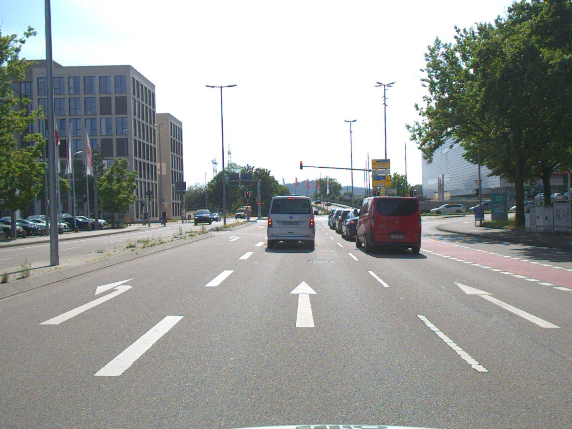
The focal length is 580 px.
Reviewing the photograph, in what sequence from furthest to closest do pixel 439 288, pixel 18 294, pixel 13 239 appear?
pixel 13 239 → pixel 439 288 → pixel 18 294

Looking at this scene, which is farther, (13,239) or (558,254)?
(13,239)

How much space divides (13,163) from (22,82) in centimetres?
454

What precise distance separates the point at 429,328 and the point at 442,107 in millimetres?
30928

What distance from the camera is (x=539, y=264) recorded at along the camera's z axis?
16018 mm

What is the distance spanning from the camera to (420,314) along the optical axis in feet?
27.3

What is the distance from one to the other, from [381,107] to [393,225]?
4495 cm

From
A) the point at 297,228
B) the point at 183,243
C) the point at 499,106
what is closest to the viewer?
the point at 297,228

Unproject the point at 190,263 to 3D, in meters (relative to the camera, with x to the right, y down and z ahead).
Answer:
(-2.60, 1.27, 15.89)

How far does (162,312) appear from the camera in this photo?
27.7ft

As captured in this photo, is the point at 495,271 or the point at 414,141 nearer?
the point at 495,271

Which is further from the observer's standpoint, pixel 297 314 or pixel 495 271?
pixel 495 271

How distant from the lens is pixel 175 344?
6655 millimetres

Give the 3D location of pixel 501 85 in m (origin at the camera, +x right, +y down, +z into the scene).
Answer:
(9.32, -5.32, 24.54)

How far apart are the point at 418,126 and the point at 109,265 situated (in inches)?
1209

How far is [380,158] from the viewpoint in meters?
61.8

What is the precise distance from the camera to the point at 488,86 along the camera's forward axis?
83.8ft

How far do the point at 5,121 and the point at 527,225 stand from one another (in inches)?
1138

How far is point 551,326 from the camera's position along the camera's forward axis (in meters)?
7.51

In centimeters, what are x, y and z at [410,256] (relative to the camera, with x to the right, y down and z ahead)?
(396, 129, 1826)

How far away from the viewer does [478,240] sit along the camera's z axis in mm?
28253

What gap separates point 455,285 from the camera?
37.6ft

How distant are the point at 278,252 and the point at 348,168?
43.3 metres
